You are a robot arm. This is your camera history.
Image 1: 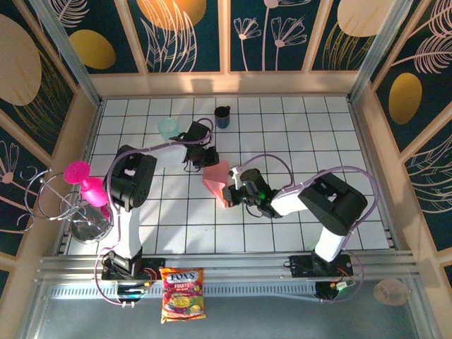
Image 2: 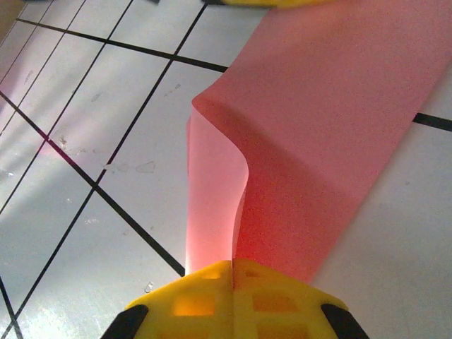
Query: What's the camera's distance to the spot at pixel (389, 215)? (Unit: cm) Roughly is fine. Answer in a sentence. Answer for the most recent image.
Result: Relative to the camera, the spot at pixel (389, 215) sits at a depth of 9 centimeters.
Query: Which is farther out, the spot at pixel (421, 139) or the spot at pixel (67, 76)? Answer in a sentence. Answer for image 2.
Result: From the camera's viewpoint, the farther of the spot at pixel (421, 139) and the spot at pixel (67, 76) is the spot at pixel (67, 76).
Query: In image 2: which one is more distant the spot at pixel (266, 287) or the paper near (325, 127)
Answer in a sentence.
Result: Looking at the spot at pixel (266, 287) and the paper near (325, 127), the one further back is the paper near (325, 127).
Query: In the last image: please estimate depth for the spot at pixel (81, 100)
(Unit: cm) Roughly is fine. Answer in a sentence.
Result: The camera sees the spot at pixel (81, 100) at a depth of 23 centimeters.
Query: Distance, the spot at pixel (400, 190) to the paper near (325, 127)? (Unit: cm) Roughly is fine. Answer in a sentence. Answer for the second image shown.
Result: The 3D distance between the spot at pixel (400, 190) and the paper near (325, 127) comes to 4 centimeters.
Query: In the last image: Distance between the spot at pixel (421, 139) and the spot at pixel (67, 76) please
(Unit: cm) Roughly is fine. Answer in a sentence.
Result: The spot at pixel (421, 139) and the spot at pixel (67, 76) are 29 centimeters apart.
